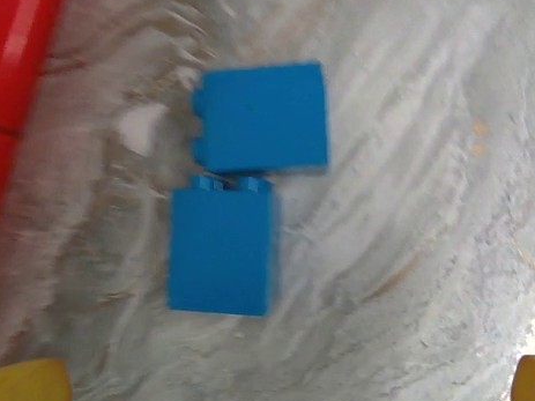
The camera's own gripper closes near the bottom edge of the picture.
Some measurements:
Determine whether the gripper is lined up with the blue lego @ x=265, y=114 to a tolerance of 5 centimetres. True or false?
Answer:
True
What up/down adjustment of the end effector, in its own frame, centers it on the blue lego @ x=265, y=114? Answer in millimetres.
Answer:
You'd move 39 millimetres up.
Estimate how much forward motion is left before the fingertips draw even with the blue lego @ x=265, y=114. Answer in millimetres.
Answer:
70 millimetres more.
